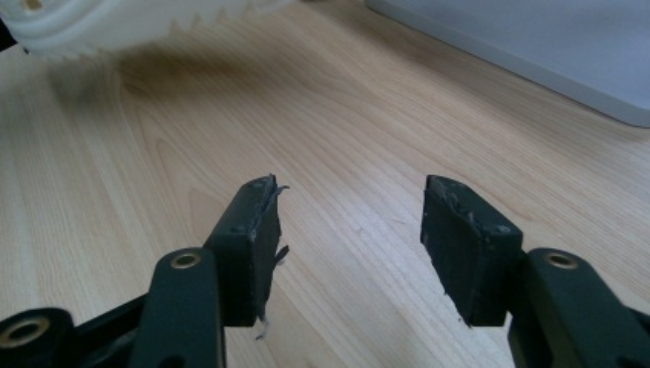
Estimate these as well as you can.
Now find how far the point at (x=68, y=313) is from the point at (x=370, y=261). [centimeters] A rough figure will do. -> 13 centimeters
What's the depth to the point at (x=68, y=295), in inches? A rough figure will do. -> 7 inches
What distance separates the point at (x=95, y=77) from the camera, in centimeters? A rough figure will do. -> 30 centimeters
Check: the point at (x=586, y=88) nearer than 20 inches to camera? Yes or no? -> Yes
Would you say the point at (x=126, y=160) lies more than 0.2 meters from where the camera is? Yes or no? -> Yes
